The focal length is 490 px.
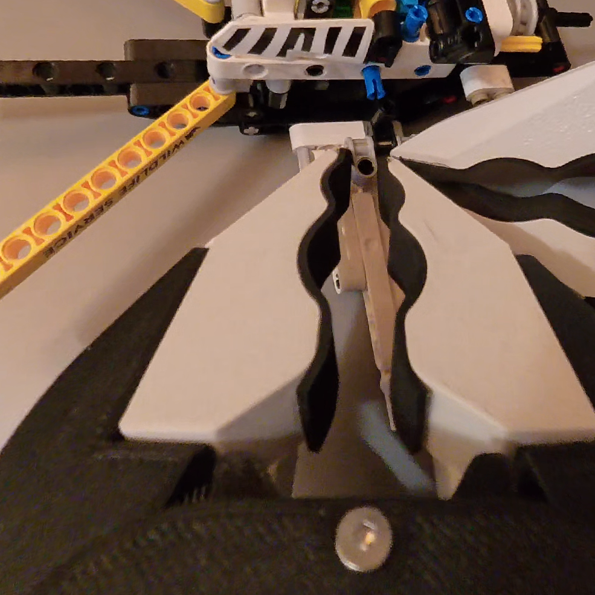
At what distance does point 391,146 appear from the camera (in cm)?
14.8

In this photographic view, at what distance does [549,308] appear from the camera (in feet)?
0.259

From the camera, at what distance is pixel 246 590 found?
0.177 feet

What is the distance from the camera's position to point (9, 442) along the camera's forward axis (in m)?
0.074

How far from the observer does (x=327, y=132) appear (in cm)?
14.9

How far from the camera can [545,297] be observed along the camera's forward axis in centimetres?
8.1

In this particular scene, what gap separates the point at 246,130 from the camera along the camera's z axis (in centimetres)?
15.3

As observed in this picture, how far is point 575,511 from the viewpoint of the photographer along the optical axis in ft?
0.188

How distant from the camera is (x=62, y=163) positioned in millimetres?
167
